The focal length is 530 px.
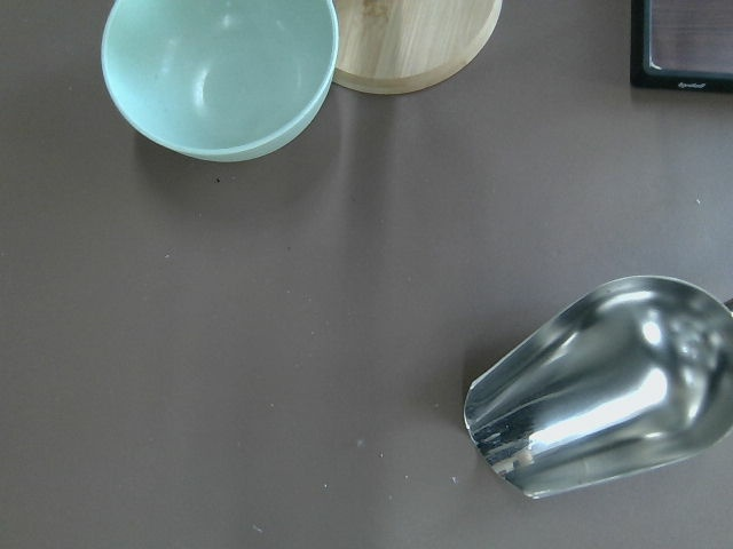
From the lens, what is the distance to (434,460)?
1.025 feet

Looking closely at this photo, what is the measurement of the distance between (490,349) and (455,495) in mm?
88

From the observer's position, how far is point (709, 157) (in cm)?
33.1

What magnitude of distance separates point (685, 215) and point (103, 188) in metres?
0.37

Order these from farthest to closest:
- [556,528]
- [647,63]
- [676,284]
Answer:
[647,63] > [556,528] > [676,284]

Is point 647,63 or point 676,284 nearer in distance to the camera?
point 676,284

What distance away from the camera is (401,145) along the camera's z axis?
342mm

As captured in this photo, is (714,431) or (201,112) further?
(201,112)

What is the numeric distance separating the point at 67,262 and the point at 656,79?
1.288ft

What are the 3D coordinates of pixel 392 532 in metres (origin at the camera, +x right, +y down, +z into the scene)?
(0.014, 0.151, 0.308)

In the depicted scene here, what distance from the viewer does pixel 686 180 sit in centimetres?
32.9

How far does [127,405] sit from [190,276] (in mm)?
88

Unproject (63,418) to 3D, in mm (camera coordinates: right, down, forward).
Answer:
(-188, 90, 327)

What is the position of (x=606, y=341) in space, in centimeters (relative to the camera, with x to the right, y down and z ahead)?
(13.3, 3.8, 29.5)

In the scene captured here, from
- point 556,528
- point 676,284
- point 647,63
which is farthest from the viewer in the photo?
point 647,63

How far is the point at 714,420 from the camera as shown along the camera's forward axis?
287 mm

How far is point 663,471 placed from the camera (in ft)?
1.00

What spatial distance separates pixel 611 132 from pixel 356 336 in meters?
0.21

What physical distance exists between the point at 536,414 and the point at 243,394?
0.17 metres

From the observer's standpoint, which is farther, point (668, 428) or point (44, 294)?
point (44, 294)

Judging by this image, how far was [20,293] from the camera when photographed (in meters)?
0.34

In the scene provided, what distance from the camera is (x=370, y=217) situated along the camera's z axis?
0.34 meters

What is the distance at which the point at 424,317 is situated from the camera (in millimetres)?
325
